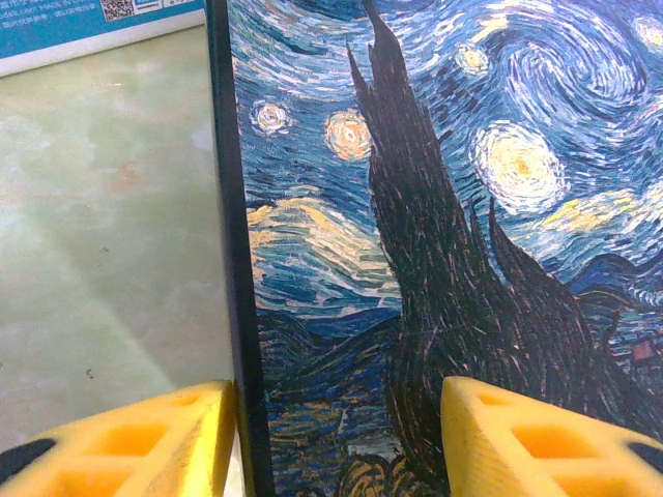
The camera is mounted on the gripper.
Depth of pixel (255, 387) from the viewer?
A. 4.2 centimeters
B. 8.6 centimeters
B

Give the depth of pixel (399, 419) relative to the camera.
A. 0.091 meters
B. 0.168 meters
A

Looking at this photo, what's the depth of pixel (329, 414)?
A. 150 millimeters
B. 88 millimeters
B

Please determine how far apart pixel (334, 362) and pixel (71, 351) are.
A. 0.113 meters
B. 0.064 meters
A

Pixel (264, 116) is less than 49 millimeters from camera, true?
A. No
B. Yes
A

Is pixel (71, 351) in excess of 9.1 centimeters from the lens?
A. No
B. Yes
B

